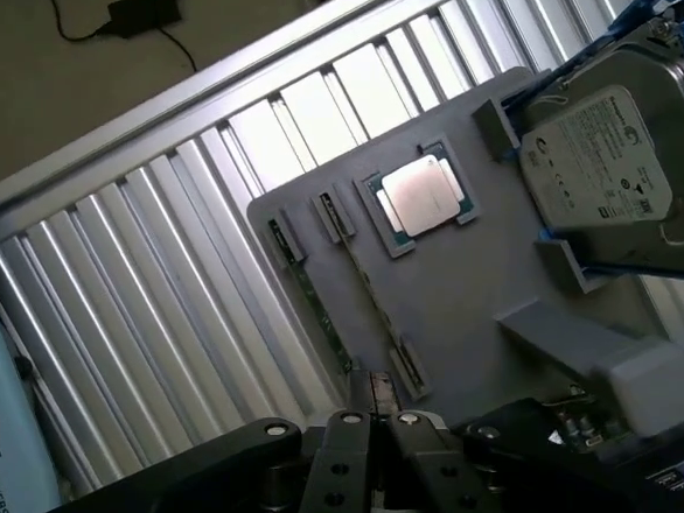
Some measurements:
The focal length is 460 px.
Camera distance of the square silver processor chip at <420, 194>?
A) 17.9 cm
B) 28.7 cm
B

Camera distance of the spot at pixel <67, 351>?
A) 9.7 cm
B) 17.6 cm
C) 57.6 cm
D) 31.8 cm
D

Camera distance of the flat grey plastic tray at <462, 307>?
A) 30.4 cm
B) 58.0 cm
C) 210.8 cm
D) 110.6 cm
A

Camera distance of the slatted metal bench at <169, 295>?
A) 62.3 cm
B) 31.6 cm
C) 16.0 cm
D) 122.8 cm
B

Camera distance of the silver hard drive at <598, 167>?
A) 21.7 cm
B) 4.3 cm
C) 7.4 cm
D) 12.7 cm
A

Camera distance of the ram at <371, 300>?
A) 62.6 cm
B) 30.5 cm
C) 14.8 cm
B

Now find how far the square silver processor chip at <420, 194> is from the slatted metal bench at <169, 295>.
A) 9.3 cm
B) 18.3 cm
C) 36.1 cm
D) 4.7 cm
B

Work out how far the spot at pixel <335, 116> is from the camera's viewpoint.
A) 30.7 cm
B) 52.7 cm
A

